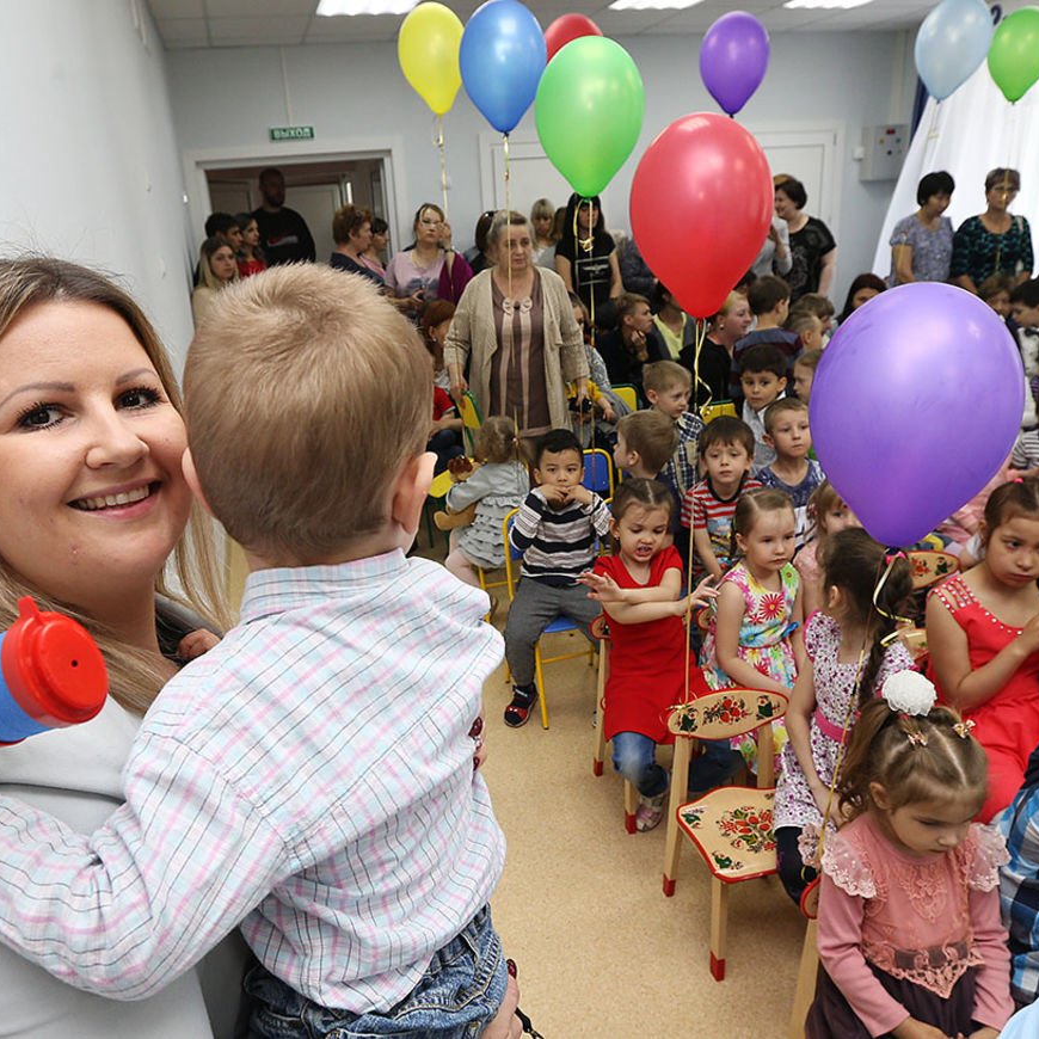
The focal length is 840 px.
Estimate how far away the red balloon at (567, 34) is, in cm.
480.1
